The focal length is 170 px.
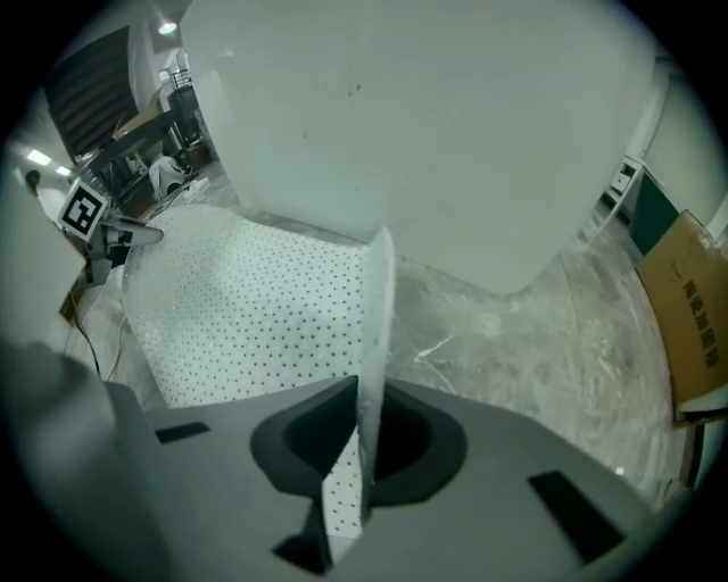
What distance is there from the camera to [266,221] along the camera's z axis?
1.300 feet

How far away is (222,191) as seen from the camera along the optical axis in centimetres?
55.9
